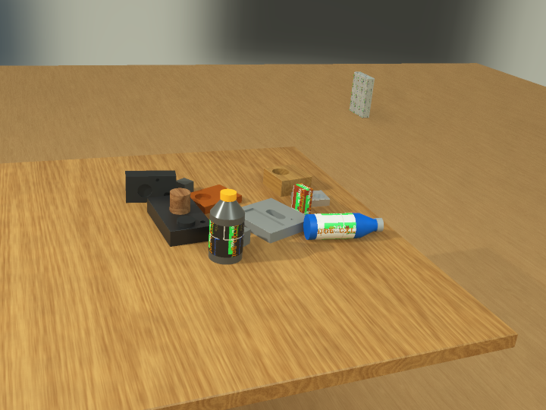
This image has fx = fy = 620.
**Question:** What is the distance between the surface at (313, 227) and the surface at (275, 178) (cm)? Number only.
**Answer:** 26.4

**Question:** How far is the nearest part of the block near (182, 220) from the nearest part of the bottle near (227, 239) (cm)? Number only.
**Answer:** 3.5

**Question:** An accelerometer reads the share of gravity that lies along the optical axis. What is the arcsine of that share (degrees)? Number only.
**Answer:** 24

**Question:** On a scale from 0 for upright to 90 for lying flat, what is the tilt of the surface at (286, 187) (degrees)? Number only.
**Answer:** 0

